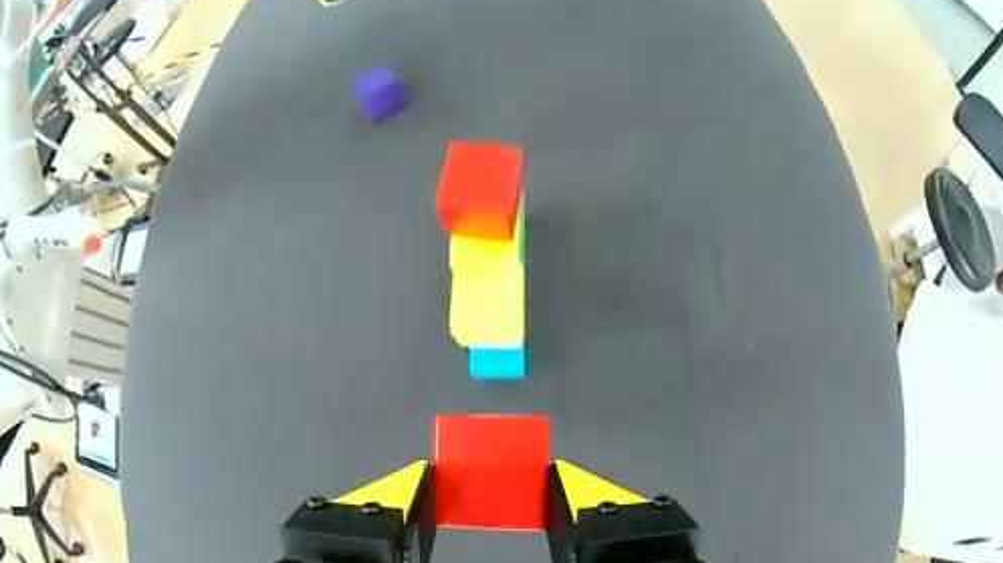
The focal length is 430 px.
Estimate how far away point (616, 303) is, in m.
0.267
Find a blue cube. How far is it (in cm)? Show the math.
Position in the image: (489, 362)
Endpoints: (471, 364), (525, 364)
Span in the image = 525 - 471 = 54 px
Actual span ≈ 3.0 cm
Distance = focal length × actual span / span in the image = 430 × 3.0 / 54 = 23.9 cm
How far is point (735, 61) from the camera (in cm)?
32.2
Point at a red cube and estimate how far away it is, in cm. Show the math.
Position in the image: (481, 184)
Endpoints: (439, 185), (521, 194)
Span in the image = √((521 - 439)² + (194 - 185)²) = 82 px
Actual span ≈ 3.2 cm
Distance = focal length × actual span / span in the image = 430 × 3.2 / 82 = 16.8 cm
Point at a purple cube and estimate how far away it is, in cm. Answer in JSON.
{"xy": [382, 95], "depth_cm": 29.4}
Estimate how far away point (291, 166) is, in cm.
30.8
